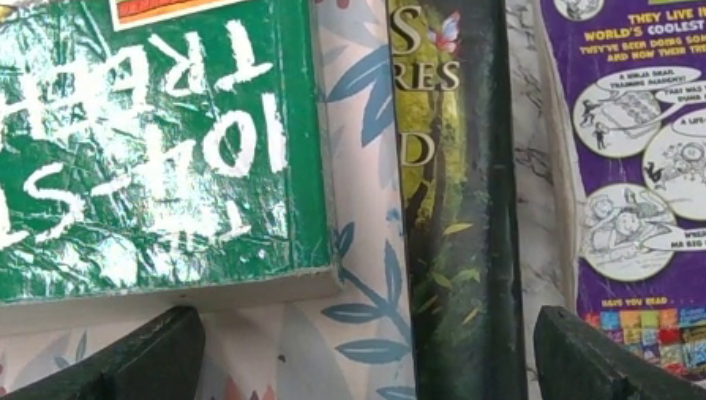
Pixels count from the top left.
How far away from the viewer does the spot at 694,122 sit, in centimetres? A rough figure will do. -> 29 cm.
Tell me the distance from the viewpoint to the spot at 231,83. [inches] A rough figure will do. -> 6 in.
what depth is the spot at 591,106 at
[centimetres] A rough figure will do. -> 30 cm.
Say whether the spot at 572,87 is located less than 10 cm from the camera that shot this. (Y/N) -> N.
